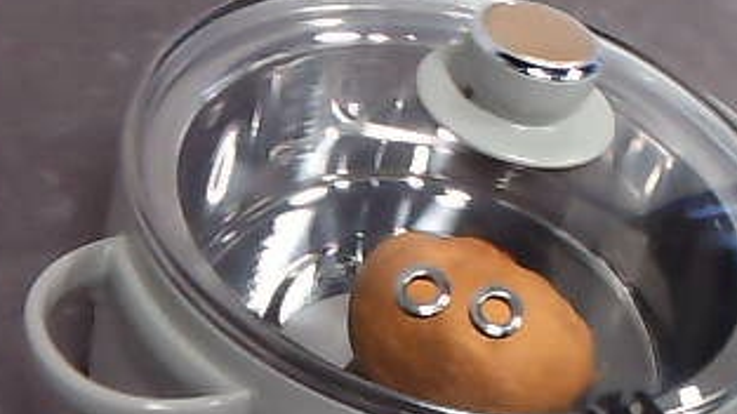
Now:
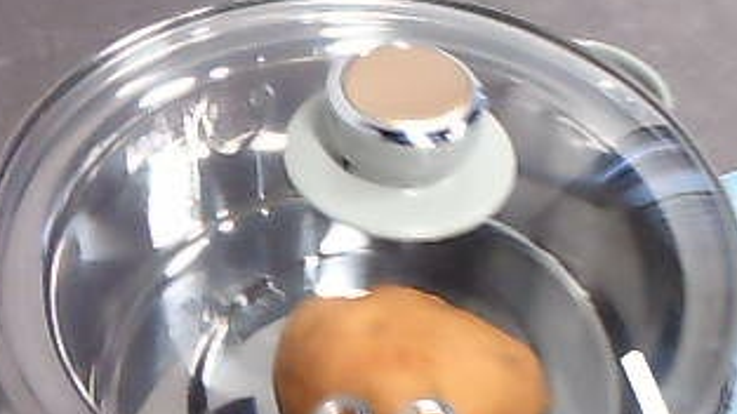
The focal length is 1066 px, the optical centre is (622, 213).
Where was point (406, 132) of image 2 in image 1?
[529, 64]
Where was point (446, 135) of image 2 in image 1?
[563, 74]
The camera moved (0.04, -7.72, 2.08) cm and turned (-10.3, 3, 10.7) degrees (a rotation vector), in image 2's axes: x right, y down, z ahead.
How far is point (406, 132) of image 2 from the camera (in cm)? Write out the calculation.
Same point in image 1: (529, 64)
Lens distortion: small
Corrected for the turn = (529, 64) rotated by (10.3, -3, -10.7) degrees = (422, -113)
Disparity in y = -113 - 132 = -245 px
Pixels from centre = -113 - 213 = -326 px
Depth = (focal length * move down - pixels from centre * move ahead) / disparity = (1066 * (-7.72) - (-326) * 2.08) / (-245) = (-8229.52 - (-678.08)) / (-245) = -7551.44 / (-245) = 30.8 cm
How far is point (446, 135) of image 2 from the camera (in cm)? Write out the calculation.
Same point in image 1: (563, 74)
Lens distortion: small
Corrected for the turn = (563, 74) rotated by (10.3, -3, -10.7) degrees = (459, -108)
Disparity in y = -108 - 135 = -243 px
Pixels from centre = -108 - 213 = -321 px
Depth = (focal length * move down - pixels from centre * move ahead) / disparity = (1066 * (-7.72) - (-321) * 2.08) / (-243) = (-8229.52 - (-667.68)) / (-243) = -7561.84 / (-243) = 31.1 cm
